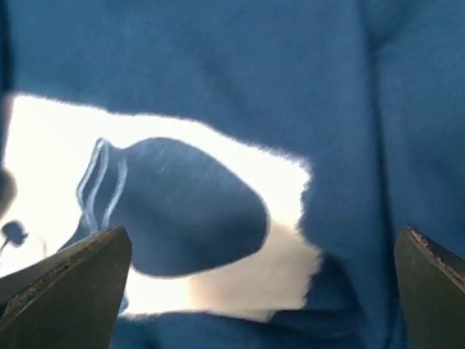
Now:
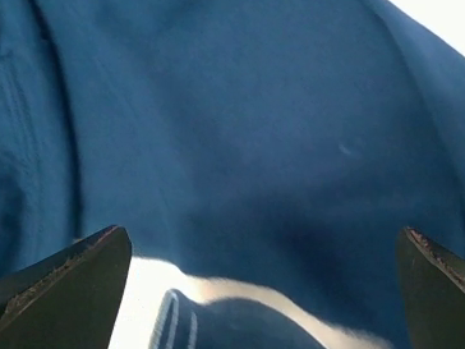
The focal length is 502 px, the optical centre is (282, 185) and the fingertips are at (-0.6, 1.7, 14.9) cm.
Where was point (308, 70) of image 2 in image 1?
out of view
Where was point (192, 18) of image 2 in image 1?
out of view
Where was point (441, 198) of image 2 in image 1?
[344, 2]
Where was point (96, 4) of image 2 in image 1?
out of view
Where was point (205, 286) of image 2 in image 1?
[129, 124]
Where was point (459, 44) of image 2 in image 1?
out of view
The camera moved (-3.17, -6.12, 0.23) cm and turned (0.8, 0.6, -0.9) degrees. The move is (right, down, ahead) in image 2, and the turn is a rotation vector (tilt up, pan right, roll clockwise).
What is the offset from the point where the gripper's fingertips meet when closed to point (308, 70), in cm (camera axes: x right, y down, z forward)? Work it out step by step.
Match in image 1: out of view, so can't triangulate
Depth by eye ≈ 16.7 cm
Right of the camera = (x − centre x) × depth ÷ focal length = (308 − 282) × 16.7 ÷ 502 = 0.9 cm
Down from the camera = (y − centre y) × depth ÷ focal length = (70 − 185) × 16.7 ÷ 502 = -3.8 cm
Offset = (right, down, depth) − fingertips = (0.9, -3.8, 16.7) − (-0.6, 1.7, 14.9) = (1.5, -5.5, 1.8) cm
If I closed now, would that point be between the fingertips? no
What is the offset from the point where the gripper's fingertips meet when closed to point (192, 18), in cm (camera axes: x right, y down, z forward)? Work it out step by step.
Match in image 1: out of view, so can't triangulate
Depth by eye ≈ 17.1 cm
Right of the camera = (x − centre x) × depth ÷ focal length = (192 − 282) × 17.1 ÷ 502 = -3.1 cm
Down from the camera = (y − centre y) × depth ÷ focal length = (18 − 185) × 17.1 ÷ 502 = -5.7 cm
Offset = (right, down, depth) − fingertips = (-3.1, -5.7, 17.1) − (-0.6, 1.7, 14.9) = (-2.5, -7.4, 2.2) cm
If I closed now, would that point be between the fingertips? no
